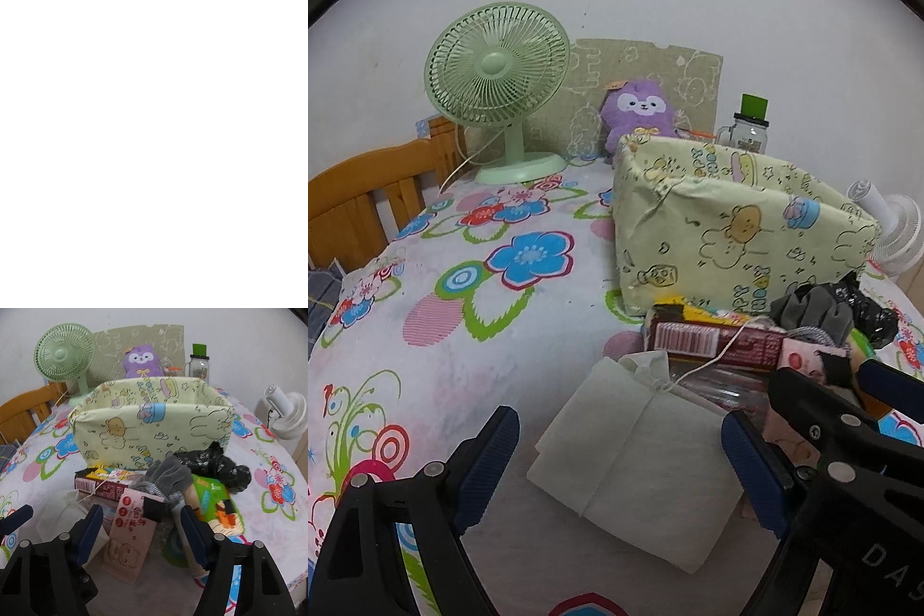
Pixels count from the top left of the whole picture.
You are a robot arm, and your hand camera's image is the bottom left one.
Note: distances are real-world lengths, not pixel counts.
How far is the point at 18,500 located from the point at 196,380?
0.403 metres

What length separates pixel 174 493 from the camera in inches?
5.18

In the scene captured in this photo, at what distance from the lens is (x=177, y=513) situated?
0.473 ft

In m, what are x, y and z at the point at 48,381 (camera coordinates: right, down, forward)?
(-0.482, -0.392, 0.476)

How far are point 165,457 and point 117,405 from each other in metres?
0.171

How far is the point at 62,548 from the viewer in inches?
2.16

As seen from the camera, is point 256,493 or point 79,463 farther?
point 79,463

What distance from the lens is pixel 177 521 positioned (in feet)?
0.457

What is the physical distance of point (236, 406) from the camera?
1.282ft

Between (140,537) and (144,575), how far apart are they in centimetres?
4.6

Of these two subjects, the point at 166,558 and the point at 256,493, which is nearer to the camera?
the point at 166,558

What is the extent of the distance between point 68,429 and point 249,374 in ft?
2.724

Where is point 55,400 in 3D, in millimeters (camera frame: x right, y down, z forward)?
(-471, -315, 550)

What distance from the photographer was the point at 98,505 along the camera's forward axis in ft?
0.338

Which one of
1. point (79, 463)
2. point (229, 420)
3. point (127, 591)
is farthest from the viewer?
point (79, 463)

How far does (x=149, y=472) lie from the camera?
6.10 inches

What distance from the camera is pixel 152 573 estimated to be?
0.369 feet
